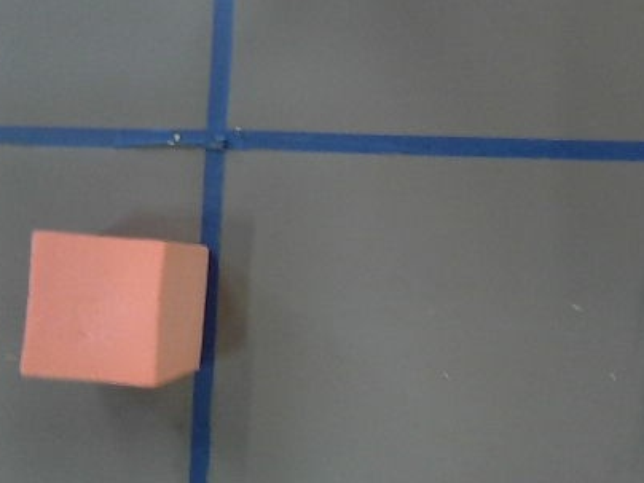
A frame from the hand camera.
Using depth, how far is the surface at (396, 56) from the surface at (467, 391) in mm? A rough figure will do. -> Roughly 170mm in a straight line.
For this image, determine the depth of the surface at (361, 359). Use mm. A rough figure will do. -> Roughly 368mm from the viewpoint.
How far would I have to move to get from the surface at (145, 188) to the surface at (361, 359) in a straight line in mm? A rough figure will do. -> Best guess: 136mm.
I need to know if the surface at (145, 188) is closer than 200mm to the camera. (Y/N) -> N
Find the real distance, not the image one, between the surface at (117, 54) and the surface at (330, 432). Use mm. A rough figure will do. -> 216mm
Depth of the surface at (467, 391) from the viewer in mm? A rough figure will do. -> Around 362mm.
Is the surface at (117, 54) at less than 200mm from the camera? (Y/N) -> N
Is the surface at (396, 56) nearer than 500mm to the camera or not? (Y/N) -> Y
